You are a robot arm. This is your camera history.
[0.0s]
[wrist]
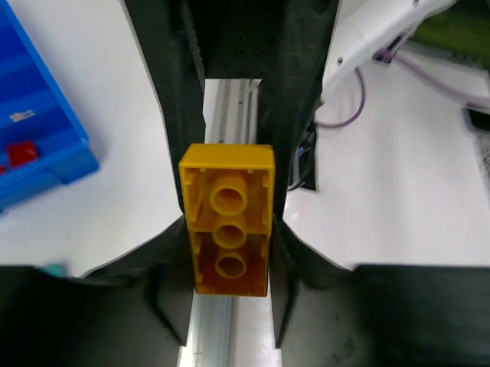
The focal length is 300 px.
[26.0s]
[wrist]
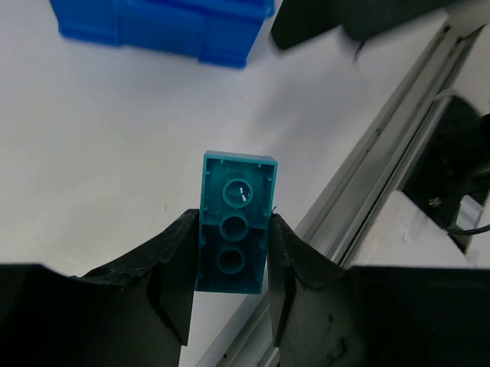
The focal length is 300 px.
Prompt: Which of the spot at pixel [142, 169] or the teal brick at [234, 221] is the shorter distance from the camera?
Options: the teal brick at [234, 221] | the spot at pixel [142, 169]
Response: the teal brick at [234, 221]

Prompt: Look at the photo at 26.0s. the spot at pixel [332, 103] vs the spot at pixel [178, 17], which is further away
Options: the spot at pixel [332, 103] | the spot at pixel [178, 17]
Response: the spot at pixel [332, 103]

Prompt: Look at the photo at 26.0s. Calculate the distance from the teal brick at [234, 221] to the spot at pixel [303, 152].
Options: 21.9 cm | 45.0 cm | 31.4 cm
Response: 21.9 cm

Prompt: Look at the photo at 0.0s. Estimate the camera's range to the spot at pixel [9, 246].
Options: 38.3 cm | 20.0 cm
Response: 38.3 cm

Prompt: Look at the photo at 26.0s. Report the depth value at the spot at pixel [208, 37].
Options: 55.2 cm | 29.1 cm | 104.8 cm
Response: 29.1 cm

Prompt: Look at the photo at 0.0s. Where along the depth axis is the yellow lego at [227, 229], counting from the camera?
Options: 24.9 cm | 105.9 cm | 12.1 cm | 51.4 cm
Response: 12.1 cm

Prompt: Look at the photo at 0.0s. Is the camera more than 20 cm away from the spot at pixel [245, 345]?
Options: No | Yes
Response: Yes

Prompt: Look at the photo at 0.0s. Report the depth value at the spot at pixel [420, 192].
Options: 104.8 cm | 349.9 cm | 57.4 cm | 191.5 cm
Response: 57.4 cm

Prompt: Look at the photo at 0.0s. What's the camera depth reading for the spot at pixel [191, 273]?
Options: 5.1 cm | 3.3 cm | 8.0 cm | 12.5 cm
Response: 12.5 cm

